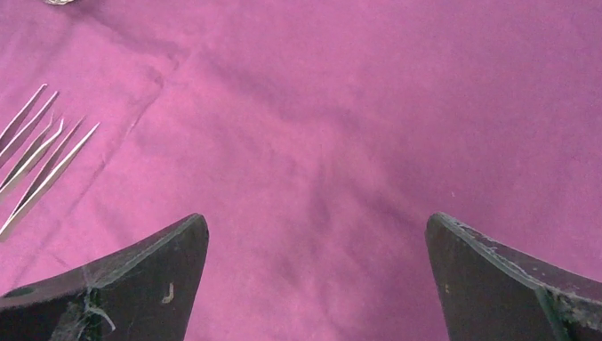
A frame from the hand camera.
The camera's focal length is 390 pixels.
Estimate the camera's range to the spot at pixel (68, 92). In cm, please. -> ~37.7 cm
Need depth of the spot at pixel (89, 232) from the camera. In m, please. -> ~0.341 m
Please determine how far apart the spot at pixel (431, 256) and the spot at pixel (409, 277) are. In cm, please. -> ~16.9 cm
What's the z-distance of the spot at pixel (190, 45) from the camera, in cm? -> ~37.1 cm
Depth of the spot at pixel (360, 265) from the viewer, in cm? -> ~30.6 cm
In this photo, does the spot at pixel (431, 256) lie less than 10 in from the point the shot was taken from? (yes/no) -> Yes
